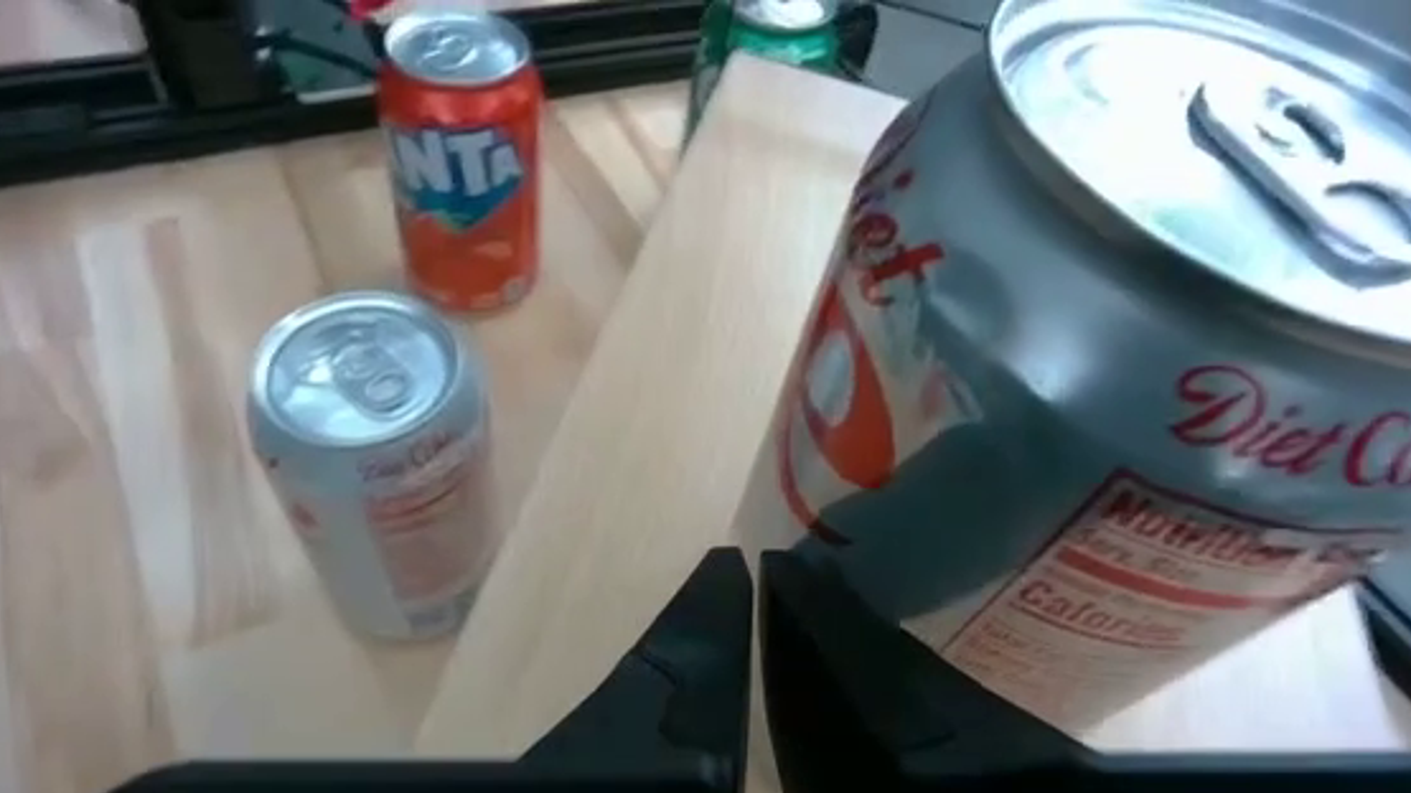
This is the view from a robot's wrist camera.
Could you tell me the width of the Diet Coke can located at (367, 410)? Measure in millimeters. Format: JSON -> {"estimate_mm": 57}
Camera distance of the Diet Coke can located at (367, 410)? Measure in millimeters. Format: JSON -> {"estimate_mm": 216}
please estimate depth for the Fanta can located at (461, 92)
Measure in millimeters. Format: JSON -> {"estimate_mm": 309}
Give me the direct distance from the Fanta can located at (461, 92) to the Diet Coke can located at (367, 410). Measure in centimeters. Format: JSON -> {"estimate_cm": 15.4}
